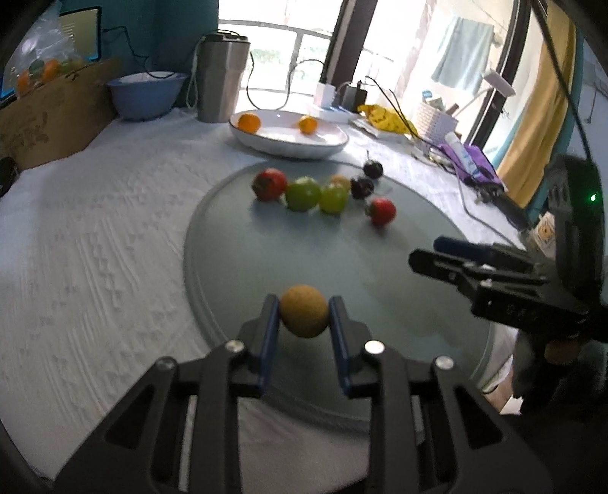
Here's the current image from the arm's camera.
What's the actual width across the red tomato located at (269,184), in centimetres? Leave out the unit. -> 3.1
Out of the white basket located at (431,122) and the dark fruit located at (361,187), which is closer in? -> dark fruit
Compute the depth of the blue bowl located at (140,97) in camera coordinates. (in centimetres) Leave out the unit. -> 25.8
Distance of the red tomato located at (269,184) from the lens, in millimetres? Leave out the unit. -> 193
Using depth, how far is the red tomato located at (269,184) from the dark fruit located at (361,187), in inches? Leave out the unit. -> 4.0
